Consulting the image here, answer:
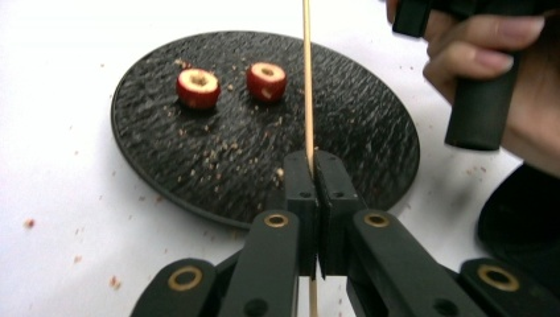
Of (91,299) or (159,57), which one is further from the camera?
(159,57)

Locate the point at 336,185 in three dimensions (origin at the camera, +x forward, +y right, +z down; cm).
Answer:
(8.2, 1.6, 0.8)

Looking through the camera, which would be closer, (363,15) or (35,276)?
(35,276)

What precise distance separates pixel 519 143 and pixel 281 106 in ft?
0.484

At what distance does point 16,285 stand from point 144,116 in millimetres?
101

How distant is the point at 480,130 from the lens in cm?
13.2

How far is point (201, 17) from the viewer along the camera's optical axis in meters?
0.323

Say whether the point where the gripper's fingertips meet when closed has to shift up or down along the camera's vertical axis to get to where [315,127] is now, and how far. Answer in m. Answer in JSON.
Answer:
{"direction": "up", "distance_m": 0.031}

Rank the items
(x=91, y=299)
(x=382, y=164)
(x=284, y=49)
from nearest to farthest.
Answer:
(x=91, y=299) < (x=382, y=164) < (x=284, y=49)

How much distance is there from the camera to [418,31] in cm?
15.8

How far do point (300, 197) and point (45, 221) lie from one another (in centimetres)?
13.9

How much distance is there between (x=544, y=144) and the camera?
0.134 m

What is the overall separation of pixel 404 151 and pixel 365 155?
27 millimetres

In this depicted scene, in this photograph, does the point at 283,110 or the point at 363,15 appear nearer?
the point at 283,110

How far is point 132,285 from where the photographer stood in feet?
0.422

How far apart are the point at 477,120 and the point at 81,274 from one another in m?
0.195

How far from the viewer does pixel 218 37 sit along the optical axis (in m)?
0.256

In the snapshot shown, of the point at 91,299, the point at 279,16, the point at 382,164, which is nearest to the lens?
the point at 91,299

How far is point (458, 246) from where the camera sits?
17.4 centimetres

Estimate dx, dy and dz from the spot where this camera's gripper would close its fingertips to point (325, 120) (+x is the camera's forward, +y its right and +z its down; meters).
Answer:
(0.106, 0.025, -0.036)

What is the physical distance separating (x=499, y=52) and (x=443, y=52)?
0.076 ft

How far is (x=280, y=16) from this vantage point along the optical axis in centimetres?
36.5

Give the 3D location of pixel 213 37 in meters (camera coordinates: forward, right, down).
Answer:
(0.254, -0.060, -0.108)

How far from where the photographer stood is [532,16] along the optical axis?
4.99 inches

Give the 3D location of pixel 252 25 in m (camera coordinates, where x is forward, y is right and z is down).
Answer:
(0.330, -0.032, -0.154)

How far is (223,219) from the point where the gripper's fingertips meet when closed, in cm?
4.6

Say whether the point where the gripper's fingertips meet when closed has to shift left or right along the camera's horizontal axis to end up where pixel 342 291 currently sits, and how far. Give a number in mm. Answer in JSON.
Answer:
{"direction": "right", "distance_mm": 22}
